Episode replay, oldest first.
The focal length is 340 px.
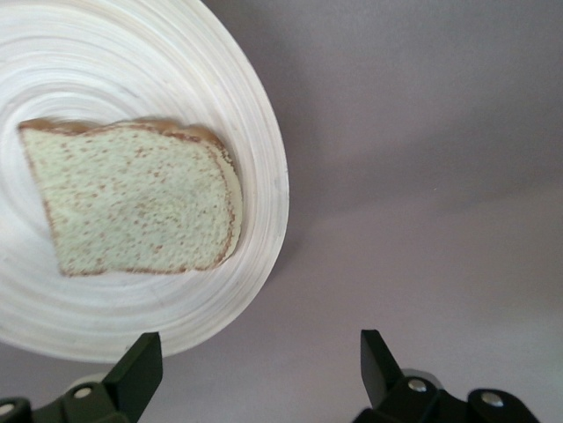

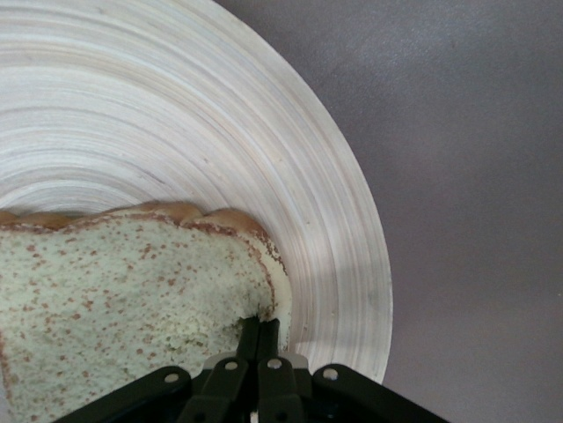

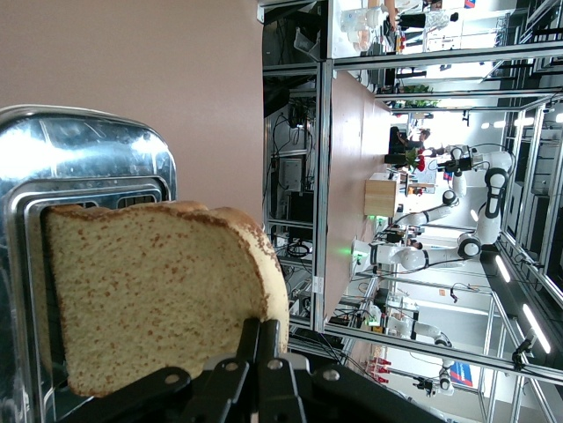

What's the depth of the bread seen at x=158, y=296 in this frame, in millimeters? 171 millimeters
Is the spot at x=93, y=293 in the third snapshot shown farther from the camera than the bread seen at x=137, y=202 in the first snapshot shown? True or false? false
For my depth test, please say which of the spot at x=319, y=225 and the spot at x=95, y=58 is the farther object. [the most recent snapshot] the spot at x=319, y=225
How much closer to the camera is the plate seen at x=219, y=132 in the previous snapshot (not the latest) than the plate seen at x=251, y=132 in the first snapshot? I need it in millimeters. 75 millimeters
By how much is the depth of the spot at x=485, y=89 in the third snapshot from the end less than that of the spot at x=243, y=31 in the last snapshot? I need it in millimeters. 464 millimeters
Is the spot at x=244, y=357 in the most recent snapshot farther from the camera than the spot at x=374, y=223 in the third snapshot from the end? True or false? false
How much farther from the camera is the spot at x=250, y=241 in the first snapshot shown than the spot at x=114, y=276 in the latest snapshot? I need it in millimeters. 71 millimeters
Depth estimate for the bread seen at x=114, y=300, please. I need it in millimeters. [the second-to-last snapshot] 150 millimeters
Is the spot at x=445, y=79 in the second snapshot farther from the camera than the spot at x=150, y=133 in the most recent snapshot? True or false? false
